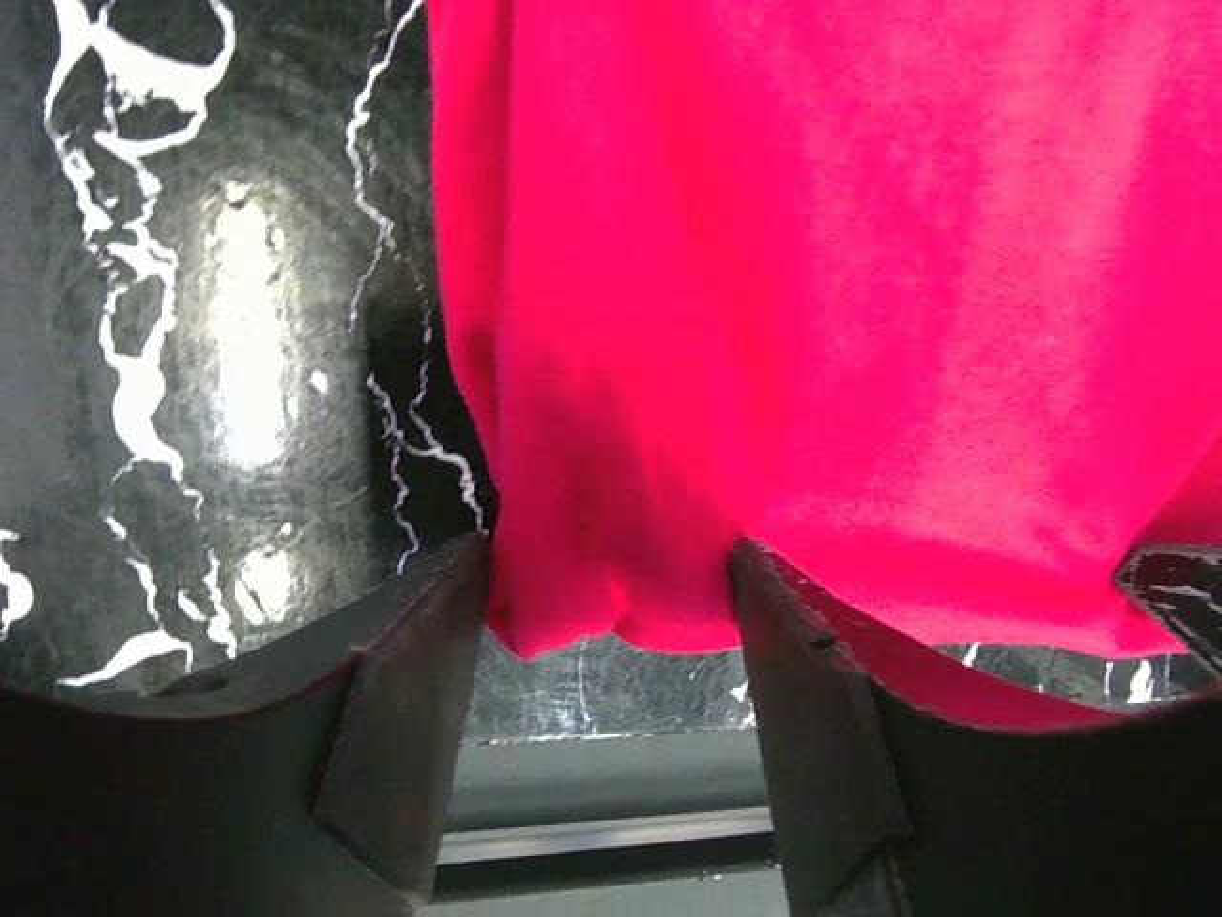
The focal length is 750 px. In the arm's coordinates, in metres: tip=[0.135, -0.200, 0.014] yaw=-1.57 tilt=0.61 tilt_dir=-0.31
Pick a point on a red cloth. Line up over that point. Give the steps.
Red cloth: pixel (842, 281)
Going straight down, the gripper lands at: (604, 562)
Offset right in the picture ~ 0.044 m
Offset up in the picture ~ 0.056 m
Picture right, in the arm's axes = (cos(yaw), sin(yaw)) = (cos(-1.57), sin(-1.57)) = (0.001, -1.000)
Picture up, in the arm's axes = (-sin(yaw), cos(yaw)) = (1.000, 0.001)
Move = offset right * picture right + offset up * picture up = 0.044 * (0.001, -1.000) + 0.056 * (1.000, 0.001) = (0.056, -0.044) m
Target = tip + move = (0.135, -0.200) + (0.056, -0.044) = (0.191, -0.244) m
Length of the move = sqrt(0.056**2 + (-0.044)**2) = 0.071 m
Lined up already (within 0.02 m)? 0.071 >= 0.02, so no
